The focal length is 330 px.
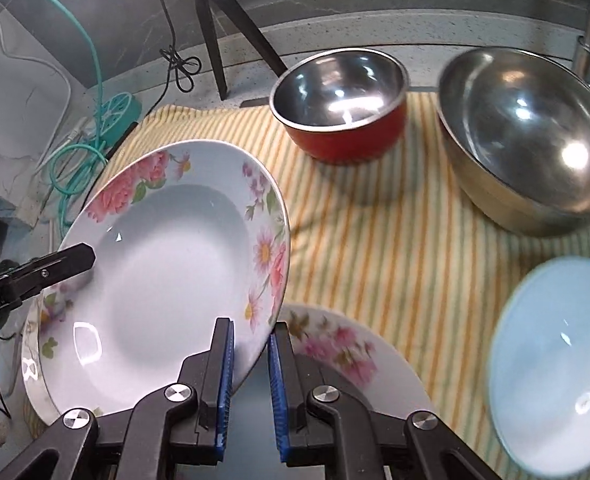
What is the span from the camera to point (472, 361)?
0.555 ft

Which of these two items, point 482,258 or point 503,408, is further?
point 482,258

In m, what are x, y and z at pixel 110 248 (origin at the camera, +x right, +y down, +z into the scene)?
(-0.117, 0.005, 0.185)

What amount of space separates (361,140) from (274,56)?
19.2 centimetres

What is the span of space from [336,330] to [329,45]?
371 mm

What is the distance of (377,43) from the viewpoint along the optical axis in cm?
36.3

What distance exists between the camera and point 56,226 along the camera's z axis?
41.4 centimetres

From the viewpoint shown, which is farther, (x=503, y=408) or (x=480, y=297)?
(x=480, y=297)

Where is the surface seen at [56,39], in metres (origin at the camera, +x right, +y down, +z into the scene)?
(-0.416, -0.378, 0.395)

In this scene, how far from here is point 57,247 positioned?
0.390 m

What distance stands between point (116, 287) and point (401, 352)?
17.9 cm

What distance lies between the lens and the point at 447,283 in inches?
7.61

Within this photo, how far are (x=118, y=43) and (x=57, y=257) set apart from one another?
455 millimetres

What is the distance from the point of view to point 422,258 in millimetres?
205

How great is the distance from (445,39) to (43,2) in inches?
24.27

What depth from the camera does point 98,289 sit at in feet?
0.582

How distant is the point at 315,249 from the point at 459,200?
11.2 cm

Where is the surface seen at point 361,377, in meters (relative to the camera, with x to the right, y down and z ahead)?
(0.038, 0.073, 0.164)

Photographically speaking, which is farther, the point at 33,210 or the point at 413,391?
the point at 33,210

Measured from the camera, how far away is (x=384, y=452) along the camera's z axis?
2.53 inches

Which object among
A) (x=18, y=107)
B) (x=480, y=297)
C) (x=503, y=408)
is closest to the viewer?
(x=503, y=408)

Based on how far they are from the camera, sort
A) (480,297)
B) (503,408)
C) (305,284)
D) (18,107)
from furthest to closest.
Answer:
(18,107) > (305,284) > (480,297) > (503,408)

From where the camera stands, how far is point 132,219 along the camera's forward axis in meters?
0.187
